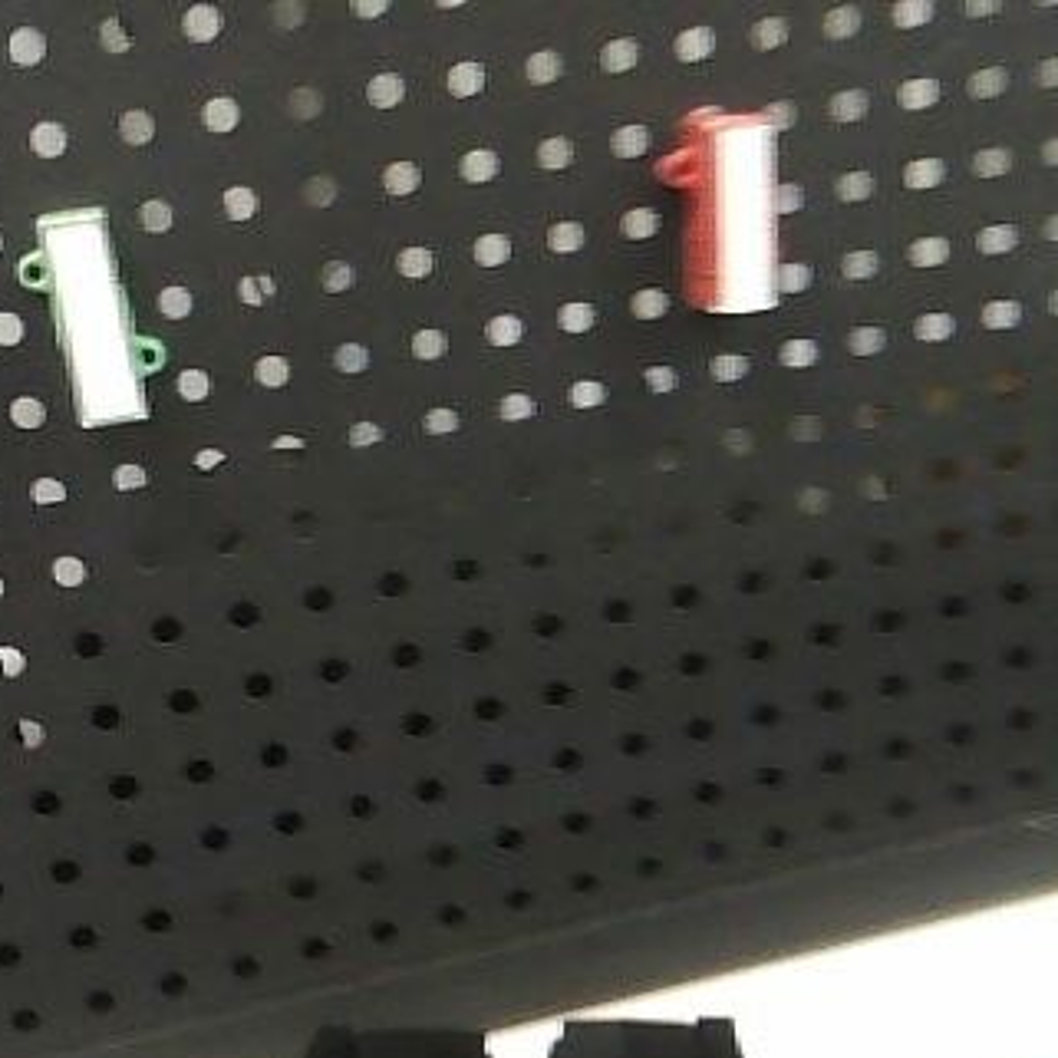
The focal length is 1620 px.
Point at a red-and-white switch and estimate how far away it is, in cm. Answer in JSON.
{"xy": [723, 163], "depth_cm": 32.1}
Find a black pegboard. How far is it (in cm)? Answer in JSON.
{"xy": [525, 641], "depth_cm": 35.6}
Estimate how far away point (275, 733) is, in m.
0.349
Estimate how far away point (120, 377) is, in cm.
30.5
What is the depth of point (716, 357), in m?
0.348
